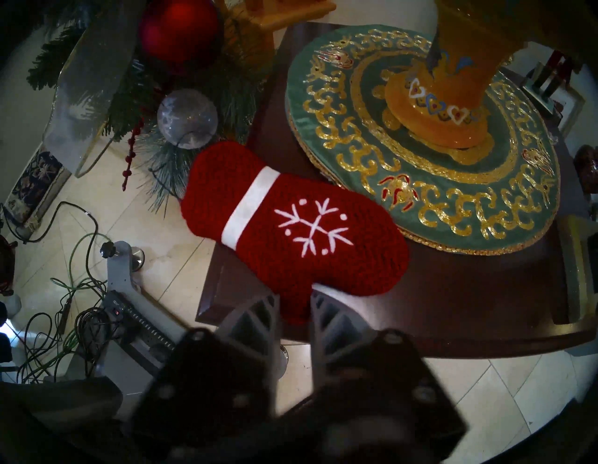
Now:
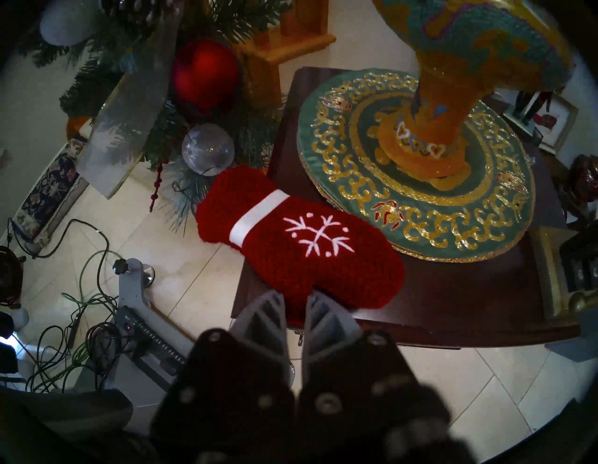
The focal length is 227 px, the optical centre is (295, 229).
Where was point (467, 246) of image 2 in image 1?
[494, 235]
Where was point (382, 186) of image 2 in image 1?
[392, 156]
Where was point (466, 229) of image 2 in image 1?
[492, 214]
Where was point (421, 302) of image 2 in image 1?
[437, 305]
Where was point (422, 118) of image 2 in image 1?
[442, 73]
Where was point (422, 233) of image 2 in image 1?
[442, 217]
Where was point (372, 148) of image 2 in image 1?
[378, 110]
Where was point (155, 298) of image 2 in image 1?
[145, 281]
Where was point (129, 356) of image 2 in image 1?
[118, 342]
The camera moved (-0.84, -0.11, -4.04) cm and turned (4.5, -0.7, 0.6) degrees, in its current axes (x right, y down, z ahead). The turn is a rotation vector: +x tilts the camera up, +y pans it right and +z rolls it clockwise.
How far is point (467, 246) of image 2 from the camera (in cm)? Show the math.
In image 1: (494, 235)
Lens distortion: too large to triangulate
Depth ≈ 16.5 cm
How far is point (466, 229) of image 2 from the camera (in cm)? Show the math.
In image 1: (492, 214)
Lens distortion: too large to triangulate
Depth ≈ 17.1 cm
